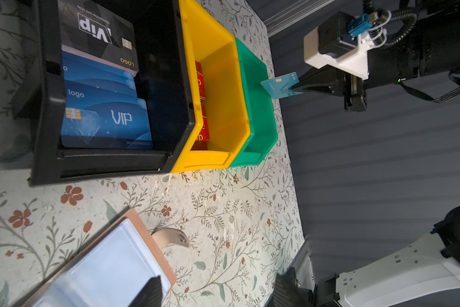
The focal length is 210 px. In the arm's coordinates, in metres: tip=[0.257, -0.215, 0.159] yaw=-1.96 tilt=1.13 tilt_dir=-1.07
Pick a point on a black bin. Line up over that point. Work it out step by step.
Black bin: at (146, 3)
Going straight down, the gripper lands at: (83, 269)
Error right in the picture ≈ -0.001 m
Error up in the picture ≈ 0.243 m
Picture right, in the arm's axes = (cos(yaw), sin(yaw)) = (cos(-1.96), sin(-1.96)) = (-0.379, -0.925)
Picture up, in the arm's axes = (-sin(yaw), cos(yaw)) = (0.925, -0.379)
Move = error right × picture right + error up × picture up = -0.001 × (-0.379, -0.925) + 0.243 × (0.925, -0.379) = (0.225, -0.091) m
New position = tip + move = (0.257, -0.215) + (0.225, -0.091) = (0.482, -0.306) m
Distance to move = √(0.225² + (-0.091)²) = 0.243 m
Lined up before moving (within 0.02 m)? 0.243 ≥ 0.02, so no
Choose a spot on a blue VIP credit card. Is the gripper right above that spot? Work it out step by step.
Blue VIP credit card: at (105, 119)
Going straight down, the gripper lands at: (83, 269)
Error right in the picture ≈ -0.010 m (measured in the arm's xy plane; from this camera angle, the point appears right of the landing spot)
Error up in the picture ≈ 0.121 m
Picture right, in the arm's axes = (cos(yaw), sin(yaw)) = (cos(-1.96), sin(-1.96)) = (-0.379, -0.925)
Picture up, in the arm's axes = (-sin(yaw), cos(yaw)) = (0.925, -0.379)
Move = error right × picture right + error up × picture up = -0.010 × (-0.379, -0.925) + 0.121 × (0.925, -0.379) = (0.116, -0.037) m
New position = tip + move = (0.257, -0.215) + (0.116, -0.037) = (0.373, -0.252) m
Distance to move = √(0.116² + (-0.037)²) = 0.122 m
Lined up (within 0.02 m)? 0.122 ≥ 0.02, so no
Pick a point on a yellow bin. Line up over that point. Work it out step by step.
Yellow bin: at (209, 43)
Going straight down, the gripper lands at: (83, 269)
Error right in the picture ≈ 0.098 m
Error up in the picture ≈ 0.273 m
Picture right, in the arm's axes = (cos(yaw), sin(yaw)) = (cos(-1.96), sin(-1.96)) = (-0.379, -0.925)
Picture up, in the arm's axes = (-sin(yaw), cos(yaw)) = (0.925, -0.379)
Move = error right × picture right + error up × picture up = 0.098 × (-0.379, -0.925) + 0.273 × (0.925, -0.379) = (0.215, -0.194) m
New position = tip + move = (0.257, -0.215) + (0.215, -0.194) = (0.472, -0.409) m
Distance to move = √(0.215² + (-0.194)²) = 0.290 m
Lined up before moving (within 0.02 m)? 0.290 ≥ 0.02, so no
